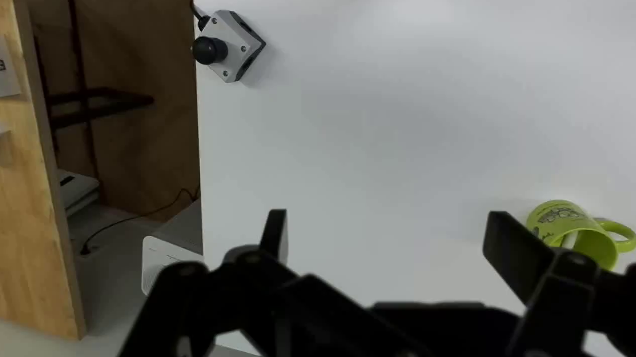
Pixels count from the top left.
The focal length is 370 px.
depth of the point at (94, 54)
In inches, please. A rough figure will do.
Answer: 60
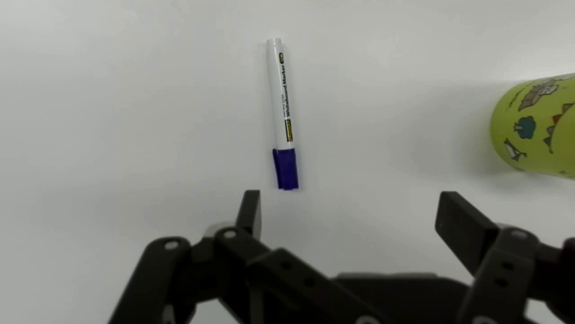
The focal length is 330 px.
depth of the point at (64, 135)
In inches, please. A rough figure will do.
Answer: 11
